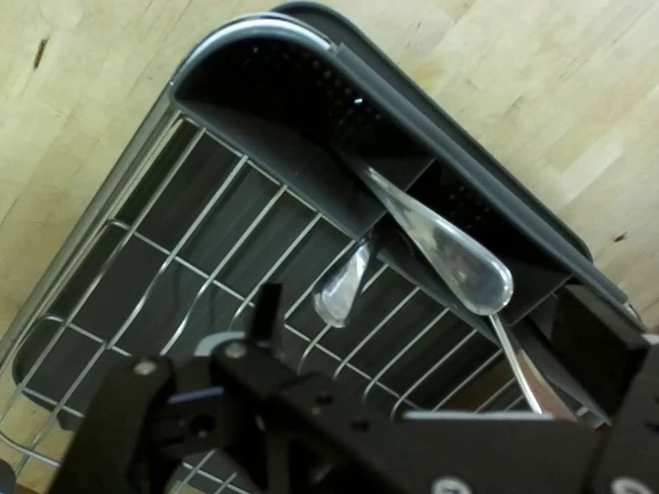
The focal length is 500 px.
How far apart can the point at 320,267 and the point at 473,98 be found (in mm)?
163

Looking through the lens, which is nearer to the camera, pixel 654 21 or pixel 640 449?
pixel 640 449

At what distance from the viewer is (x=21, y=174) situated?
0.363m

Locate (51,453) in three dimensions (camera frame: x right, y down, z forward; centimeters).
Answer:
(-23.9, 17.8, 43.1)

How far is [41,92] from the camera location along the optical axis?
339 millimetres

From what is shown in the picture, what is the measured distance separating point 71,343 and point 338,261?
0.671 feet

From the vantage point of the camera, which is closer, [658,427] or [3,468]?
[658,427]

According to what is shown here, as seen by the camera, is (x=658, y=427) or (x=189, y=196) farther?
(x=189, y=196)

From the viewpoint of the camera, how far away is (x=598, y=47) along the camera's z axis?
1.172 ft

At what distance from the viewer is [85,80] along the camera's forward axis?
1.110ft

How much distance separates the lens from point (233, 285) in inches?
14.15

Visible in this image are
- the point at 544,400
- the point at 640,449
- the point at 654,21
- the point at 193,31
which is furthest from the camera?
the point at 654,21

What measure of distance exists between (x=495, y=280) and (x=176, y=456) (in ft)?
0.452

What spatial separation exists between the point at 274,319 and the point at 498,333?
0.166 meters

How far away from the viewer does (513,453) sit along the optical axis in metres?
0.087

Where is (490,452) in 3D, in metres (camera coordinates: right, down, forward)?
(0.028, 0.035, 0.087)

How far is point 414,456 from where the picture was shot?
0.245 ft

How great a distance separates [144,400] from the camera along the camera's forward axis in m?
0.096

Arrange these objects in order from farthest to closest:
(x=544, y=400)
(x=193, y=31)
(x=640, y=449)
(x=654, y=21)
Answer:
(x=654, y=21) → (x=193, y=31) → (x=544, y=400) → (x=640, y=449)

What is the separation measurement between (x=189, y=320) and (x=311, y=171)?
7.24 inches

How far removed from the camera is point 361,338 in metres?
0.389

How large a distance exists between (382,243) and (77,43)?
0.248 m

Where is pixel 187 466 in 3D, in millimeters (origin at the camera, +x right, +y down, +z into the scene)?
(-122, 188, 429)
